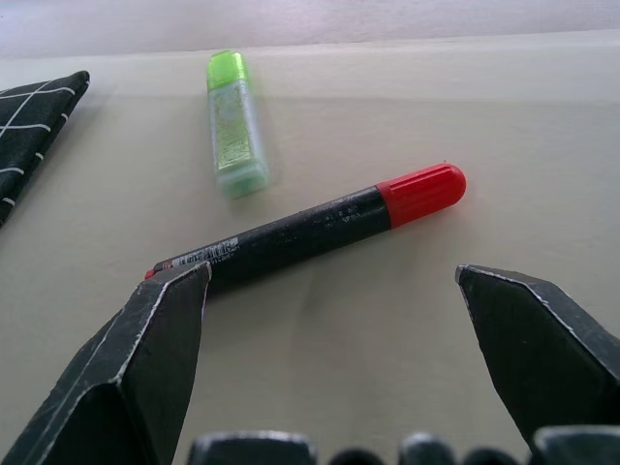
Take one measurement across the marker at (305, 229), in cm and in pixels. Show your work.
True size ~ 1.7 cm
Opposite edges: (299, 212), (315, 255)
Size in pixels = sqrt((315 - 299)**2 + (255 - 212)**2) = 46 px
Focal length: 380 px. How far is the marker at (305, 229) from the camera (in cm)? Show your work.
Depth = focal length * true size / size in pixels = 380 * 1.7 / 46 = 14.0 cm
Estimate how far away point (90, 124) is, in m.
0.25
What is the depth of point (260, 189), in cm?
17.2
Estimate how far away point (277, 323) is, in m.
0.13
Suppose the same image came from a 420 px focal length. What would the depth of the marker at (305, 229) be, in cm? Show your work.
Depth = focal length * true size / size in pixels = 420 * 1.7 / 46 = 15.5 cm
